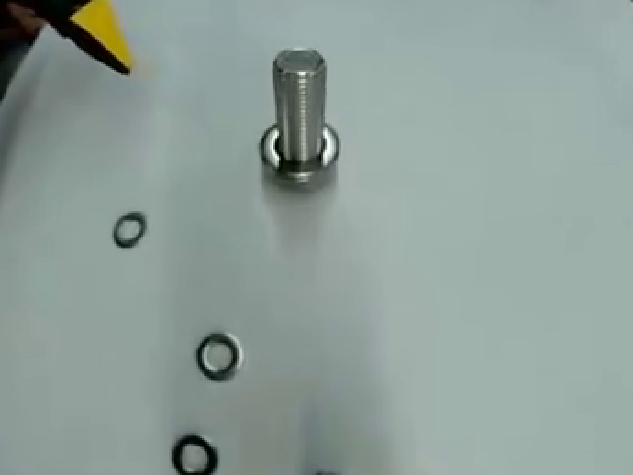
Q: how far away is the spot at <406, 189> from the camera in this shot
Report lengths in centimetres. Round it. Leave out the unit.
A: 19
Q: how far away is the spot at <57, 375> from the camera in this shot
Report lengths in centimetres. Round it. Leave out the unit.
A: 14
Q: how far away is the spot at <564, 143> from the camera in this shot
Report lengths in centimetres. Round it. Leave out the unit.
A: 21
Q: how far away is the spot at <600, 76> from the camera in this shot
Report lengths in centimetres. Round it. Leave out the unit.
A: 26
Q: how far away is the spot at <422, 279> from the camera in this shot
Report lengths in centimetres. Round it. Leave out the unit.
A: 16
